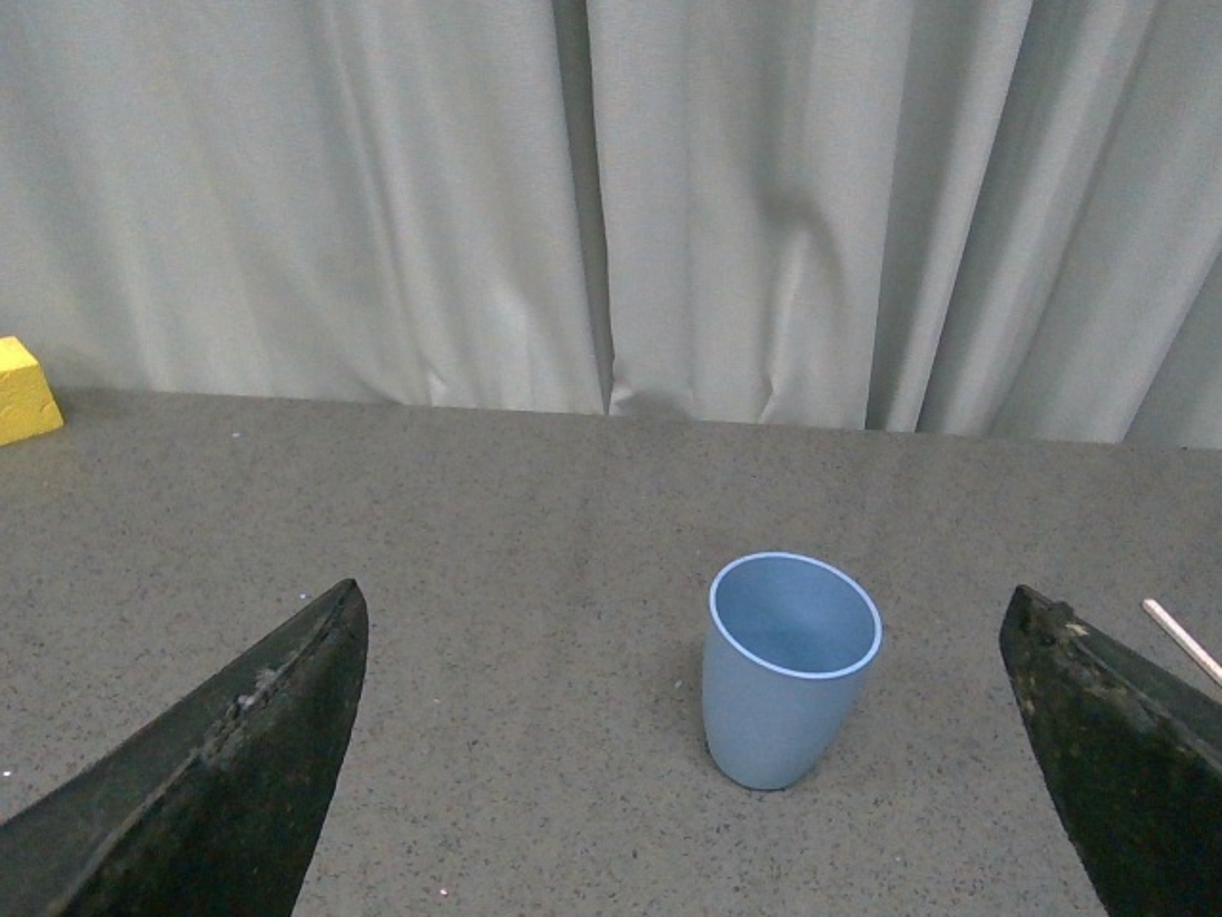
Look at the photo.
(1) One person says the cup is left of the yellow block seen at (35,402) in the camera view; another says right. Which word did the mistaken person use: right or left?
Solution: left
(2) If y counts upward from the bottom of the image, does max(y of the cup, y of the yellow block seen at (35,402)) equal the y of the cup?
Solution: no
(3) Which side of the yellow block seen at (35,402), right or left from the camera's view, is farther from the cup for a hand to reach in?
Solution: left
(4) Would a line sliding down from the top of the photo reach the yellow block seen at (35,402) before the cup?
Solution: yes
